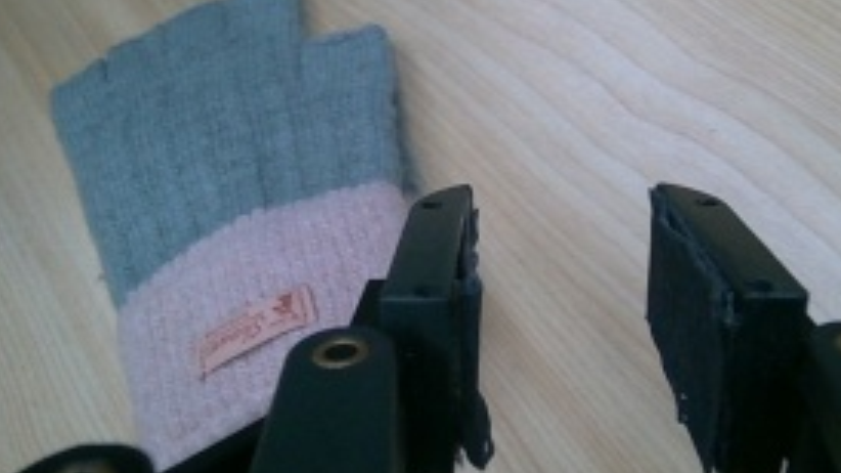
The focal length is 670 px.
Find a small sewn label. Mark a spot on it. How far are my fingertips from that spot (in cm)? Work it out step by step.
Where the fingertips would meet: at (560, 244), depth ≈ 11.2 cm
Small sewn label: at (280, 314), depth ≈ 15.5 cm
Ahead = object depth - fingertip depth = 15.5 - 11.2 = 4.3 cm
Right of the fingertips ≈ -6.2 cm
Down from the fingertips ≈ 2.0 cm
Straight-line distance = √(ahead² + right² + down²) = √(4.3² + (-6.2)² + 2.0²) = 7.8 cm
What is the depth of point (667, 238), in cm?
9.5
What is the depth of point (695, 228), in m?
0.088
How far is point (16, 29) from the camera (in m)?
0.258
